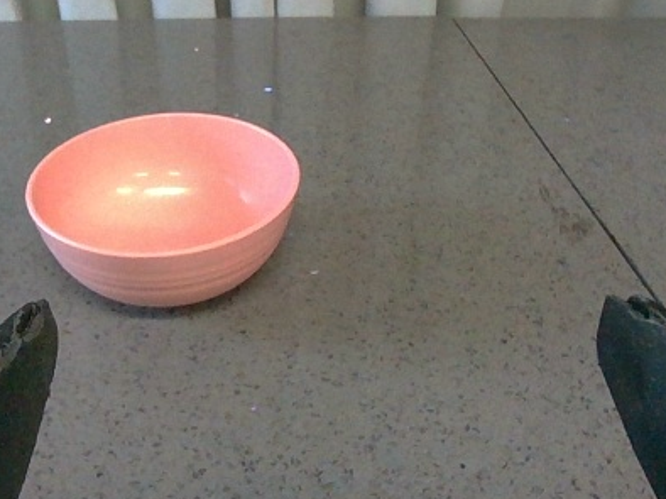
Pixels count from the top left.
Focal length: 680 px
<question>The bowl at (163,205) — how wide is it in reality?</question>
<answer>approximately 11.9 cm</answer>
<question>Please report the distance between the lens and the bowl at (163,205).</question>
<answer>approximately 38.9 cm</answer>
